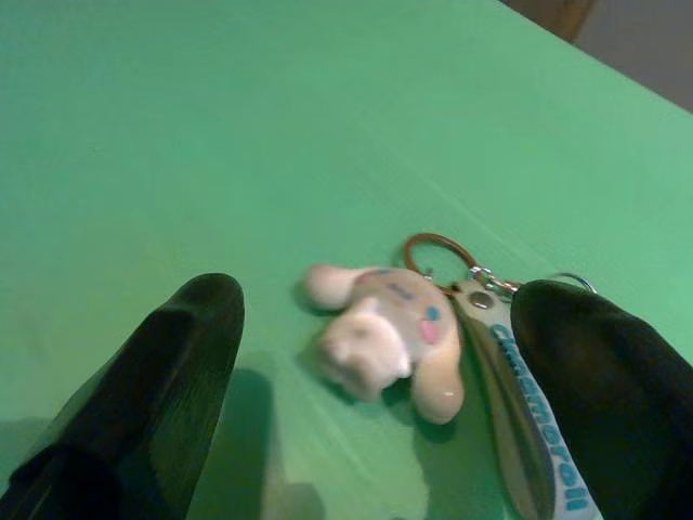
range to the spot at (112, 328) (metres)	0.13
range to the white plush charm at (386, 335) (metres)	0.12
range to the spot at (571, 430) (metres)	0.08
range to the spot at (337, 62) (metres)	0.22
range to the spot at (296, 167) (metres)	0.18
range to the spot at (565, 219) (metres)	0.18
